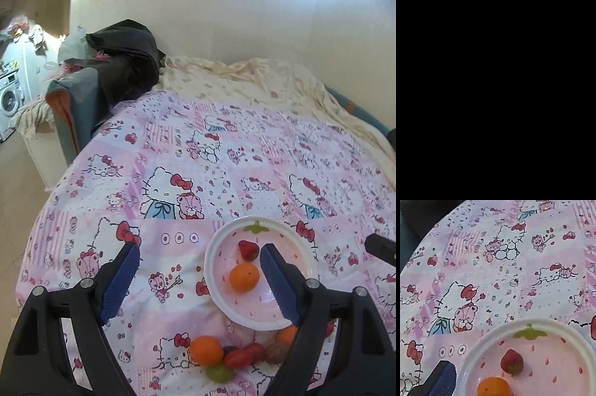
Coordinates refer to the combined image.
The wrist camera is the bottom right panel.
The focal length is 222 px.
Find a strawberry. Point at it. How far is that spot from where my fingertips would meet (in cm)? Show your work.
Where the fingertips would meet: at (533, 364), depth ≈ 12.9 cm
Strawberry: at (512, 362), depth ≈ 28.7 cm
Forward = object depth - fingertip depth = 28.7 - 12.9 = 15.8 cm
Right of the fingertips ≈ -2.6 cm
Down from the fingertips ≈ 4.2 cm
Total distance = sqrt(forward^2 + right^2 + down^2) = sqrt(15.8^2 + (-2.6)^2 + 4.2^2) = 16.6 cm
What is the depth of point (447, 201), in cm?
81.6
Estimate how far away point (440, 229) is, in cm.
53.7
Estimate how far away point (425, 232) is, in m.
0.61
